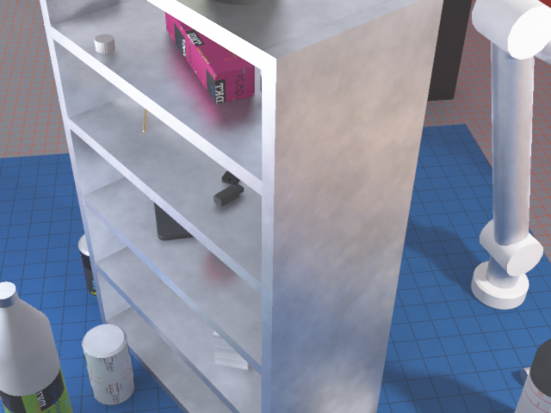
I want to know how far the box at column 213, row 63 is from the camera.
821 mm, roughly.

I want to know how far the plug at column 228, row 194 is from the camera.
909 mm, roughly.

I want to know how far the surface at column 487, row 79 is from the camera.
3680 mm, roughly.

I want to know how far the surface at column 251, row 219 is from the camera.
893 mm, roughly.

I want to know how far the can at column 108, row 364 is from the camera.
1136 mm, roughly.

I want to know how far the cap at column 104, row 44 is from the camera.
905 mm, roughly.

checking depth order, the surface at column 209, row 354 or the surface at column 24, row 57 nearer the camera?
The surface at column 209, row 354 is closer to the camera.

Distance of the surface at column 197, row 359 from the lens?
Depth: 1080 mm.

